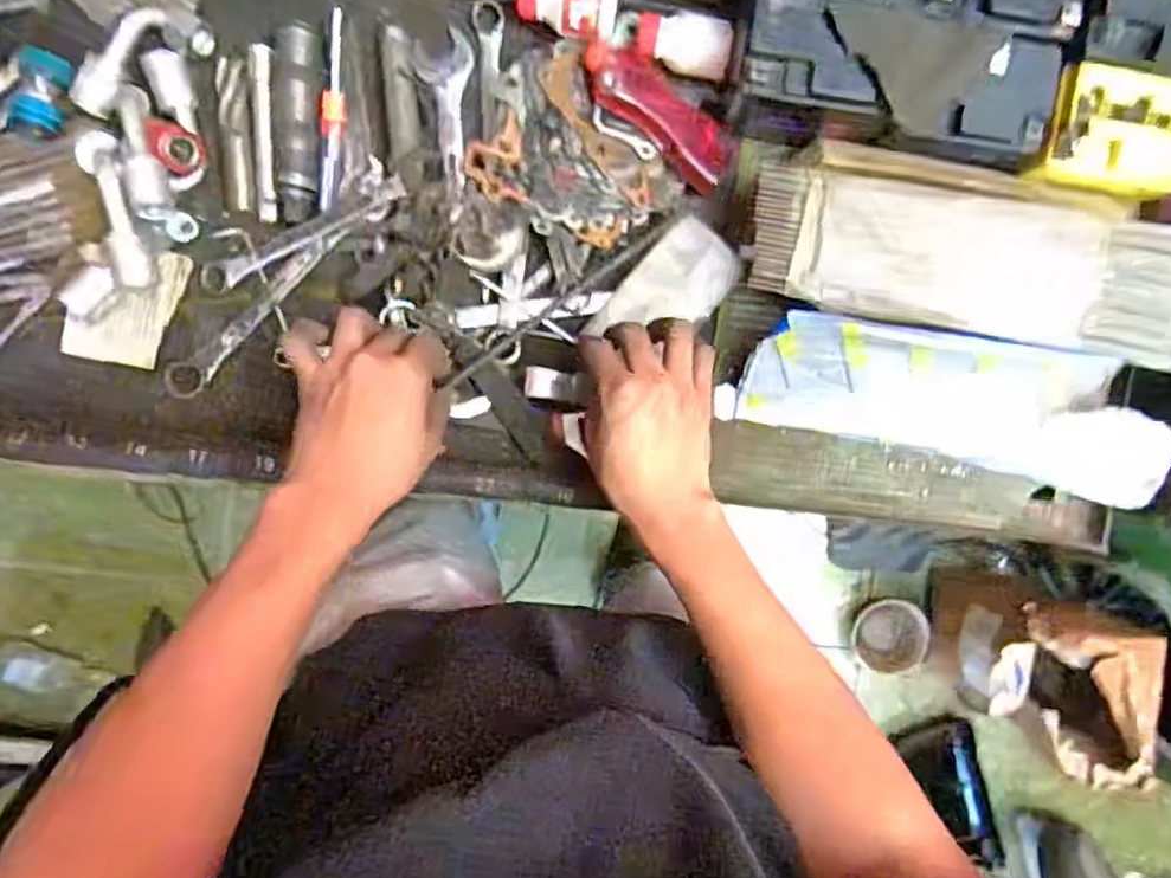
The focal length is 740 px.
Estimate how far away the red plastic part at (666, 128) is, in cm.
54.0
